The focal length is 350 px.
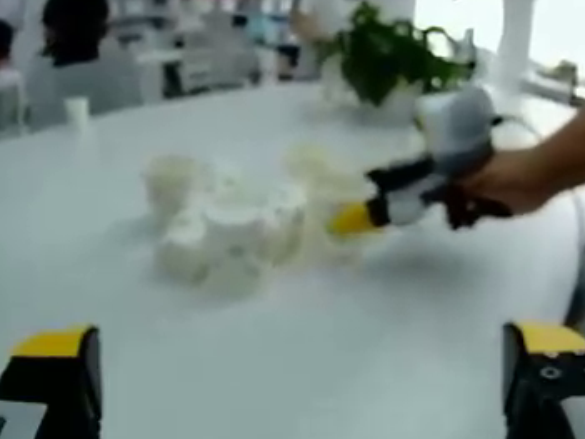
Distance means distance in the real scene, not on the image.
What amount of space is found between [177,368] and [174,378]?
0.035 ft

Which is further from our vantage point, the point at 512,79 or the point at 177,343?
the point at 512,79

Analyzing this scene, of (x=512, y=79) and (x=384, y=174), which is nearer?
(x=384, y=174)

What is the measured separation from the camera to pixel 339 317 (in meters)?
0.33

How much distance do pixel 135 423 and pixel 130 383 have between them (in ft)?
0.13

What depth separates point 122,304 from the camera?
32.7 cm

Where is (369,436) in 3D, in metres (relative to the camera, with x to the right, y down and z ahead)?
(0.055, 0.159, 0.220)

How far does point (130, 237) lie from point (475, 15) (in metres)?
5.91

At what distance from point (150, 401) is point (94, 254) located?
0.23 m

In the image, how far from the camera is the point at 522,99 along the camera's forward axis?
54.45 inches

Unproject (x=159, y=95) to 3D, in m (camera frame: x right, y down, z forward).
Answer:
(-1.124, -1.011, 2.702)

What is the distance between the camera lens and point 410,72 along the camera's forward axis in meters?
0.80

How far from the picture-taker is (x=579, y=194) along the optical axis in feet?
1.81

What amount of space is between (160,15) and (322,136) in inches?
190.71

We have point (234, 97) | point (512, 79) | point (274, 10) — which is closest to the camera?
point (234, 97)

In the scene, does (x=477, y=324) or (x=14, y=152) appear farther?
(x=14, y=152)

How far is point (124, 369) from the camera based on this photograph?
26.0 cm

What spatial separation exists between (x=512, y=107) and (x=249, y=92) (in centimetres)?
106.4

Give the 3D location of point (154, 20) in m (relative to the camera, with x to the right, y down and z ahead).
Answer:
(-2.017, -2.802, 4.259)

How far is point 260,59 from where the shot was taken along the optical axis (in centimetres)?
275.1

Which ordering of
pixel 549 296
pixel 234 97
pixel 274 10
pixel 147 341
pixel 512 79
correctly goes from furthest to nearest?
pixel 274 10, pixel 512 79, pixel 234 97, pixel 549 296, pixel 147 341

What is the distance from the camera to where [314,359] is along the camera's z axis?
28.5 cm

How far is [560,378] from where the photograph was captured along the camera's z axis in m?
0.07
